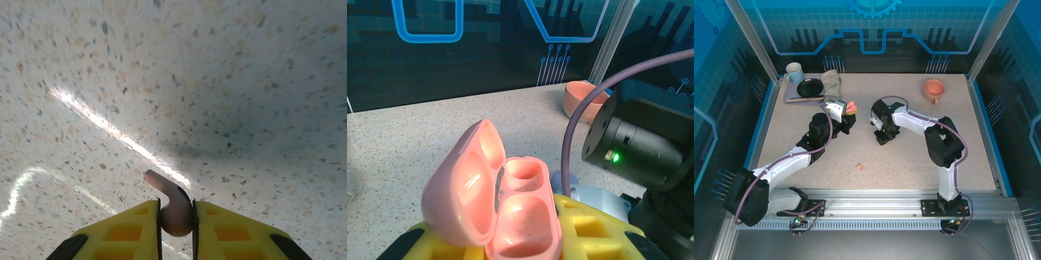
The image puts the spot at pixel (614, 24) at a depth of 28 in.
The case at (509, 216) appears at a camera distance of 3 in.
Relative to the camera, the spot at pixel (369, 36) sits at a depth of 15 in.
The additional distance from the camera to the spot at pixel (405, 174), beyond the spot at pixel (673, 160), is 8 in.
Seen from the camera, the spot at pixel (394, 141) lies at a depth of 16 in.
Along the optical axis, the spot at pixel (528, 47) lies beyond the spot at pixel (432, 161) by 9 in.
The actual distance between the case at (509, 216) and the spot at pixel (528, 47) is close to 23 in.
Between the spot at pixel (673, 160) and the spot at pixel (394, 141), the distance is 17 in.
